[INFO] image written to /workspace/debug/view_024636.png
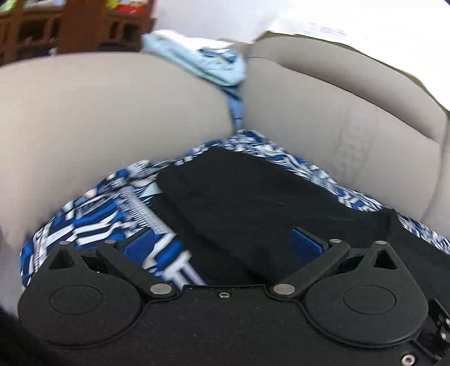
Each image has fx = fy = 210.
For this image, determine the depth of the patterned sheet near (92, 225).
19.9cm.

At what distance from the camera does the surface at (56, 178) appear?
18.1cm.

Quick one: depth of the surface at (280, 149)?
53.0cm.

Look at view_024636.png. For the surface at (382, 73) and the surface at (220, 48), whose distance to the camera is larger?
The surface at (220, 48).

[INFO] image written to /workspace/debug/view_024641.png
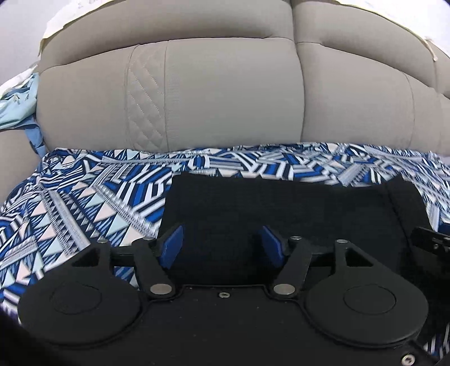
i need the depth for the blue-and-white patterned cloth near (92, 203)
25.4cm.

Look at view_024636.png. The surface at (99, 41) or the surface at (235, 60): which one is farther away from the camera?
The surface at (99, 41).

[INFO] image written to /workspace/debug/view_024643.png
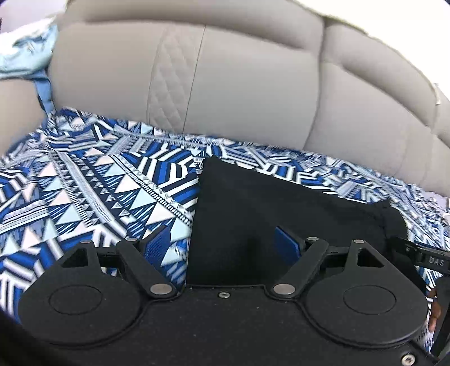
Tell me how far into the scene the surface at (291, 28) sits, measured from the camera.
38.3cm.

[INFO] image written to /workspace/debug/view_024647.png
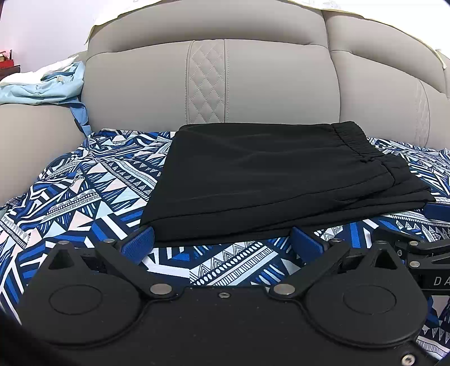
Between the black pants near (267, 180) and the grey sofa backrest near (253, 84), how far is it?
31.4cm.

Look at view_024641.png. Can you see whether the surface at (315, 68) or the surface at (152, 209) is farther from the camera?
The surface at (315, 68).

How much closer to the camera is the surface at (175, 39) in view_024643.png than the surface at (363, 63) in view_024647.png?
8.0cm.

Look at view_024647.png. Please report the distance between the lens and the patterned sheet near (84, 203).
19.8cm.

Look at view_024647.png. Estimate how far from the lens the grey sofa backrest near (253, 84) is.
42.4cm.

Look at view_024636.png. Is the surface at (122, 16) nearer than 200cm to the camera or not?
Yes.

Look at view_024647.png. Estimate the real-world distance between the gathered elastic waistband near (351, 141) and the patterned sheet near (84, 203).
36.3cm.

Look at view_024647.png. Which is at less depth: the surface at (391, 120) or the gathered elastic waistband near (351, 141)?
The gathered elastic waistband near (351, 141).

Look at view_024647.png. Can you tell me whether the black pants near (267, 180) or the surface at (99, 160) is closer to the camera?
The black pants near (267, 180).

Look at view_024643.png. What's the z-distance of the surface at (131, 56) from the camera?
34.8cm.

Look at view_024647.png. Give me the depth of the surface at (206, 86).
42.2cm.

